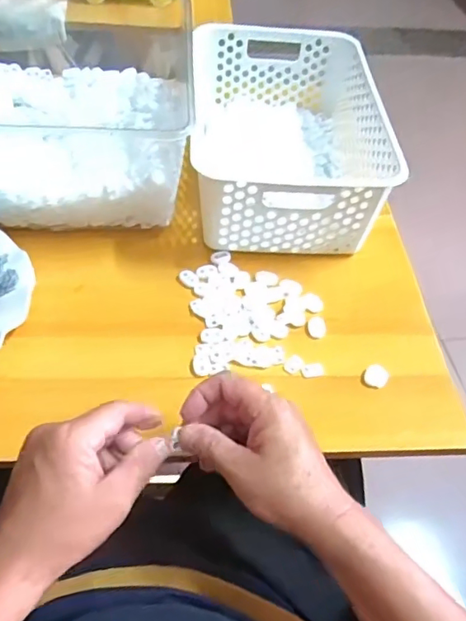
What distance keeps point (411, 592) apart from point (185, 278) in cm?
34.8

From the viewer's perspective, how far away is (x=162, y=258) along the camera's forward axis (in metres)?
0.57

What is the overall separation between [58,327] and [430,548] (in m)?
0.97

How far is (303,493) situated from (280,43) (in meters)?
0.58

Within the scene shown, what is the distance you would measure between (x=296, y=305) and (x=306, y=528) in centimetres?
25.0

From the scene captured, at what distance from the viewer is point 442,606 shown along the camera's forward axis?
32.5 centimetres

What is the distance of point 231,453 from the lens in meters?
0.36

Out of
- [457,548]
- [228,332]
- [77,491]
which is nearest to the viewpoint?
[77,491]

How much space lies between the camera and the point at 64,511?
321 mm

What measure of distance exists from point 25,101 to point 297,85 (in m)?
0.35

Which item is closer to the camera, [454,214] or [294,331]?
[294,331]

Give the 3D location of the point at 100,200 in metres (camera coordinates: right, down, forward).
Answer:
(-0.133, -0.110, 0.542)

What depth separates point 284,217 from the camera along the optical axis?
21.13 inches

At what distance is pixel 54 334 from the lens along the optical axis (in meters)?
0.51

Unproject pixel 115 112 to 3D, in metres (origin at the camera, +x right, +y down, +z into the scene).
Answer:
(-0.145, -0.245, 0.669)

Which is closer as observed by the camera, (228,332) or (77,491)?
(77,491)

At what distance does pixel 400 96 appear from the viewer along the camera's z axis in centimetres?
190.7

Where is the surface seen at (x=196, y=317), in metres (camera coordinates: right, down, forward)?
(-0.036, 0.007, 0.529)

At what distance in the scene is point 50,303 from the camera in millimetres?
510

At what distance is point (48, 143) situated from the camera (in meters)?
0.63

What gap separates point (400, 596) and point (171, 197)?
0.41 m

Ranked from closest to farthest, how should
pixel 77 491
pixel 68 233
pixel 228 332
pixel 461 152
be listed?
pixel 77 491, pixel 228 332, pixel 68 233, pixel 461 152

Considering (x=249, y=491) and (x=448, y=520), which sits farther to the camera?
(x=448, y=520)
